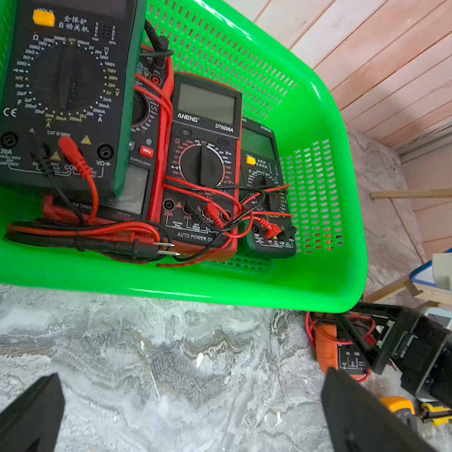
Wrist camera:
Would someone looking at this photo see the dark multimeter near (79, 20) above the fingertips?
Yes.

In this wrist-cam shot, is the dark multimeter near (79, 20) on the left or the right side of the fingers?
Left.

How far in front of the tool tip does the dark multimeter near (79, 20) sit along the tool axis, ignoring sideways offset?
~16.1 cm.

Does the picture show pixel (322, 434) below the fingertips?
Yes.

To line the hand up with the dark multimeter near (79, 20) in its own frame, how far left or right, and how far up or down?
Left 7.5 cm, up 11.9 cm.

